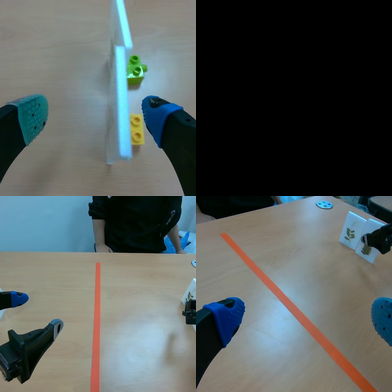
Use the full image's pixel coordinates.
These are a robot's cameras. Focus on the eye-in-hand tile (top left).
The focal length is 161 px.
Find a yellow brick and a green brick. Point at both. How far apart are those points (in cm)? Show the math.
Yellow brick: at (137, 129), depth ≈ 18.7 cm
Green brick: at (135, 71), depth ≈ 20.2 cm
Gap across the image ≈ 7.1 cm
Depth gap = 20.2 - 18.7 = 1.5 cm
Total distance = sqrt(gap across the image^2 + depth gap^2) = sqrt(7.1^2 + 1.5^2) = 7.3 cm
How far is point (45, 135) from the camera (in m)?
0.189
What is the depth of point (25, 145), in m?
0.106
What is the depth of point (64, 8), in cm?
26.4
